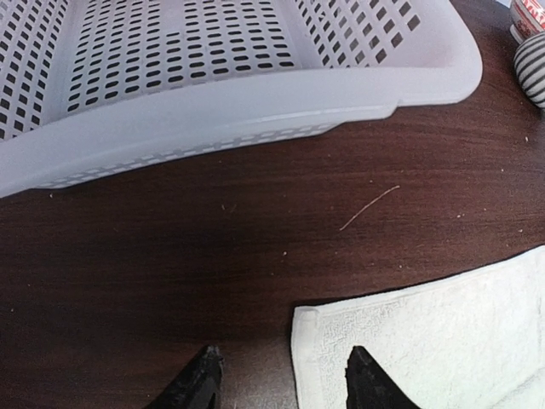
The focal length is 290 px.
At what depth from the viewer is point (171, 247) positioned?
0.514 ft

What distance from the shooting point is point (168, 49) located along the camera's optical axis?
177 millimetres

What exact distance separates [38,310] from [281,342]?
160 mm

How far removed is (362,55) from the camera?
0.14 m

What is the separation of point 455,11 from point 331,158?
0.383ft

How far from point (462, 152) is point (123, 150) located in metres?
0.24

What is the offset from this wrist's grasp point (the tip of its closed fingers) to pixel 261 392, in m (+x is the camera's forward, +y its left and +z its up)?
(0.052, 0.012, -0.052)

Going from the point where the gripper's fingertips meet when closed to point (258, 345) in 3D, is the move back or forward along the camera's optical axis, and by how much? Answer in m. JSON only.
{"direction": "forward", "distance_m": 0.058}

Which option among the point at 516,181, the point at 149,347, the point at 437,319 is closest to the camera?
the point at 149,347

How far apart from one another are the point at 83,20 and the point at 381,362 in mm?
362

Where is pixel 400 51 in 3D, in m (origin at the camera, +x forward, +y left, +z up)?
(0.114, -0.058, 0.077)

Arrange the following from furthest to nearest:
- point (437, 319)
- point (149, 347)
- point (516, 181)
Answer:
1. point (516, 181)
2. point (437, 319)
3. point (149, 347)

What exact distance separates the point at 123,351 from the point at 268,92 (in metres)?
0.16

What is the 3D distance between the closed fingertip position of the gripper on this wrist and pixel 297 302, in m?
0.07

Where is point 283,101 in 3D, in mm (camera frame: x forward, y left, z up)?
(68, -1, 28)

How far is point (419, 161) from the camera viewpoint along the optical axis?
19.3 centimetres

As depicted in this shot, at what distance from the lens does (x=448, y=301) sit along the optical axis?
17.2cm

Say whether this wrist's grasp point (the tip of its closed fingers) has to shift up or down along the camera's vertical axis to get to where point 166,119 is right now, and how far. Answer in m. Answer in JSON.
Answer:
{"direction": "up", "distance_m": 0.076}

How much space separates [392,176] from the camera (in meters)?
0.19

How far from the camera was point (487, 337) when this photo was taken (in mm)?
170

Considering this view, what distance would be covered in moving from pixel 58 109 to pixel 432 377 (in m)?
0.33

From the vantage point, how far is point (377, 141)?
19.1cm

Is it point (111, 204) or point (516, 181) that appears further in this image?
point (516, 181)

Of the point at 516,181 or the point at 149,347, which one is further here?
the point at 516,181

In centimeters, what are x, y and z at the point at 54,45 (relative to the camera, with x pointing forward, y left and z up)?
(15.6, 18.4, 13.7)

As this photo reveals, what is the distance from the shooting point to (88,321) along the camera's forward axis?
0.457 feet
